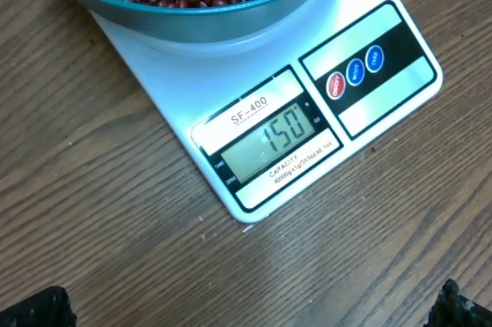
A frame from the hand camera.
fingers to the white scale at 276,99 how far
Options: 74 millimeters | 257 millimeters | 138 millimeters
138 millimeters
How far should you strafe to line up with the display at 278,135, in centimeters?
Right 1.2 centimeters
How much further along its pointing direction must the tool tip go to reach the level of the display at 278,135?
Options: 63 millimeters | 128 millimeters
128 millimeters
